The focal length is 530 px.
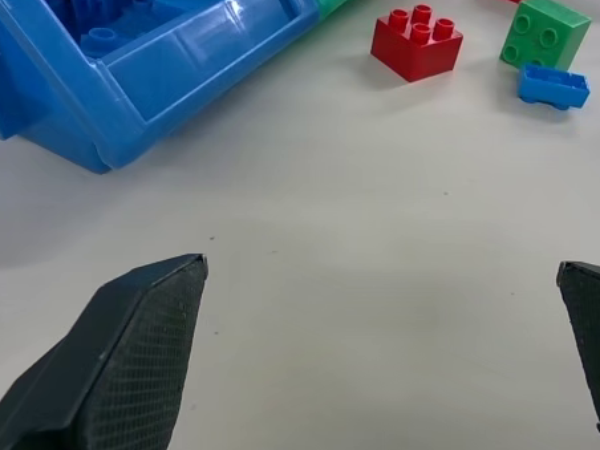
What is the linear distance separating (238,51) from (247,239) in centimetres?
6.8

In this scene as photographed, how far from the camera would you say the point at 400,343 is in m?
0.142

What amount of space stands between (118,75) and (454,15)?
21.6 centimetres

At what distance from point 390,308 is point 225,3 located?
4.72 inches

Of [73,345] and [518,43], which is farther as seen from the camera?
[518,43]

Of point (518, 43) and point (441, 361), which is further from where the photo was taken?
point (518, 43)

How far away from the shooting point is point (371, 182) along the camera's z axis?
193 millimetres

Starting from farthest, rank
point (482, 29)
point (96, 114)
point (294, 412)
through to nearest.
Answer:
1. point (482, 29)
2. point (96, 114)
3. point (294, 412)

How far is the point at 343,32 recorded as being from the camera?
273 millimetres

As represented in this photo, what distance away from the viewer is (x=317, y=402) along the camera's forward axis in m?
0.127

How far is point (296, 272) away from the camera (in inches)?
6.25

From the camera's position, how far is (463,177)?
0.199 metres

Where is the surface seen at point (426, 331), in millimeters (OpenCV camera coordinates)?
(36, 30, 145)

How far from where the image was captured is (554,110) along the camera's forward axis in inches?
9.33

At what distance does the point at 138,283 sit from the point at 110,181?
0.116 meters

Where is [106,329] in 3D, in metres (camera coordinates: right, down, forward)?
(-0.025, 0.014, 0.070)

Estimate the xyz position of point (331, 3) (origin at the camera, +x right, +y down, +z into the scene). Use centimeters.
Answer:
(1.4, -9.6, 22.9)

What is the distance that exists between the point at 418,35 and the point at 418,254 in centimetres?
11.7

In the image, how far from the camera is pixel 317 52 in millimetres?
257

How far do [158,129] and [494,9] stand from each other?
238 millimetres

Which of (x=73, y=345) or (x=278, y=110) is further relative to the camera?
(x=278, y=110)

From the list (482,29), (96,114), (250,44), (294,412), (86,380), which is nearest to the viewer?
(86,380)

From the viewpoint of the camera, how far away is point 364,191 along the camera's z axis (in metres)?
0.189
